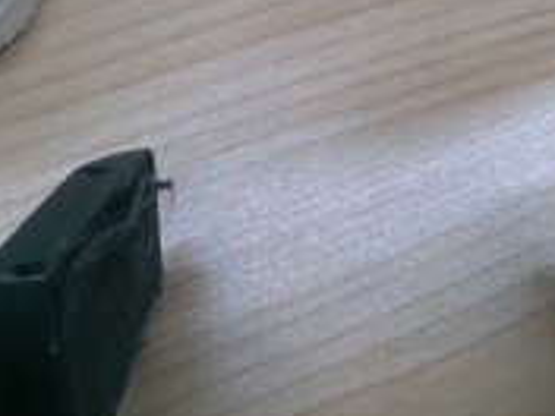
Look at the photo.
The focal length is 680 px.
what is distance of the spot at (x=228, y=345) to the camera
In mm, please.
103 mm

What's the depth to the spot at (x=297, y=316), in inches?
4.1 in

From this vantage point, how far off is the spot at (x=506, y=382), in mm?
99 mm

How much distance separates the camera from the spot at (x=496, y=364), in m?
0.100 m

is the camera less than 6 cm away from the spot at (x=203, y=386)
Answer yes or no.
no

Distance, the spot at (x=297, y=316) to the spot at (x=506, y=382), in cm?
3.2 cm

